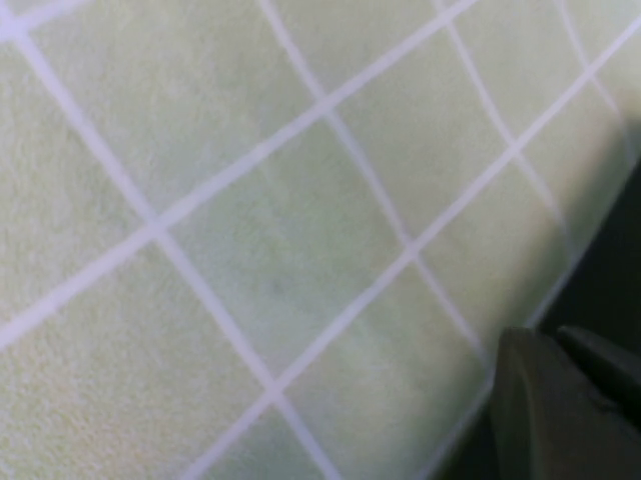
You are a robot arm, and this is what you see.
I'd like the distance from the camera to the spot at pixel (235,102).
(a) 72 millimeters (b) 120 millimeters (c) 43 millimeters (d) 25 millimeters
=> (b)
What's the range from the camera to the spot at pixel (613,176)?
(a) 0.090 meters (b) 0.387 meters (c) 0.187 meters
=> (c)
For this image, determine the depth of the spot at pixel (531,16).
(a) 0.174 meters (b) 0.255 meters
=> (a)
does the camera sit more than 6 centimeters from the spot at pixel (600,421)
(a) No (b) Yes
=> (b)
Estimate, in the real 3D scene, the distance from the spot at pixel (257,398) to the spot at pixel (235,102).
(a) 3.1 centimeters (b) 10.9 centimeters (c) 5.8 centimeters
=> (c)
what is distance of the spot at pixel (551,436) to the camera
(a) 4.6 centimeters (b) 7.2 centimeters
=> (b)
